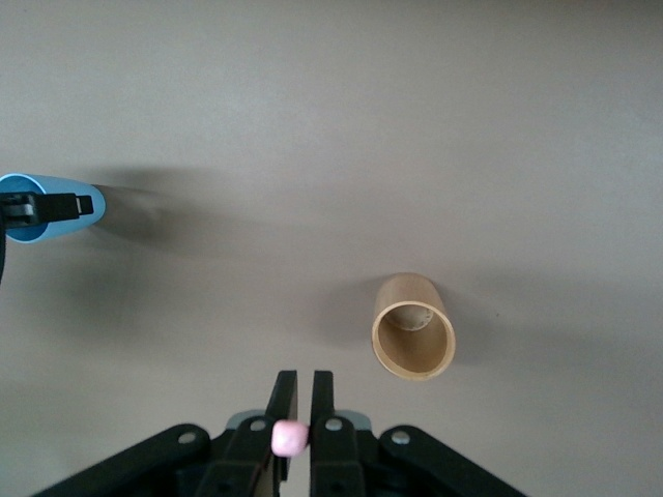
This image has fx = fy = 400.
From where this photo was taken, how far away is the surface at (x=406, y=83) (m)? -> 0.468 metres
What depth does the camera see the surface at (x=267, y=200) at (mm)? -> 515 millimetres
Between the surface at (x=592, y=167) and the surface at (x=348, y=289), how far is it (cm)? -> 32.0 centimetres
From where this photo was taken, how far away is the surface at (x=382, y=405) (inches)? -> 21.4 inches
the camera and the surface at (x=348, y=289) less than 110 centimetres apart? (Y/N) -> Y
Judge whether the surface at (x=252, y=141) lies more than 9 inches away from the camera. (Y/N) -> Y
